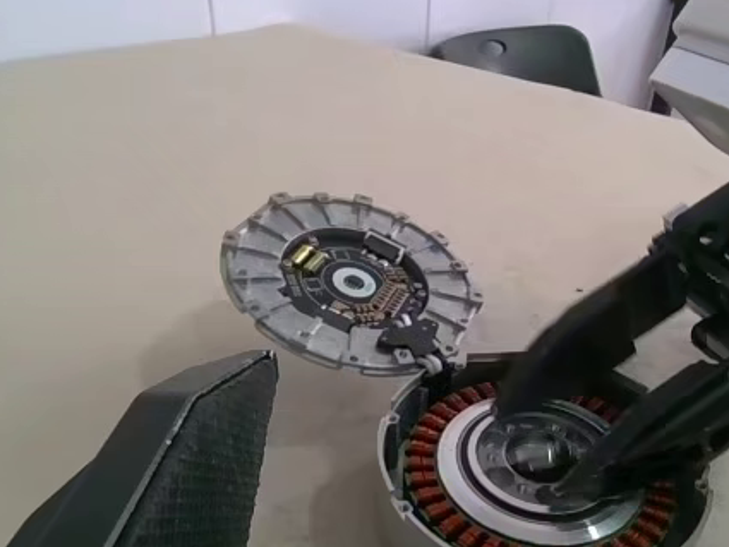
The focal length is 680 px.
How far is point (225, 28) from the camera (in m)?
0.775
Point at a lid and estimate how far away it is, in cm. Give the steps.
Location: (337, 278)
Edge pixels: (234, 228), (460, 337)
Apparent span = √((460 - 234)² + (337 - 228)²) = 251 px
Physical span ≈ 8.5 cm
Depth = focal length · physical span / apparent span = 680 · 8.5 / 251 = 23.0 cm
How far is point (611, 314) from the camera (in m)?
0.202
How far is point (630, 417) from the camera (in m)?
0.180
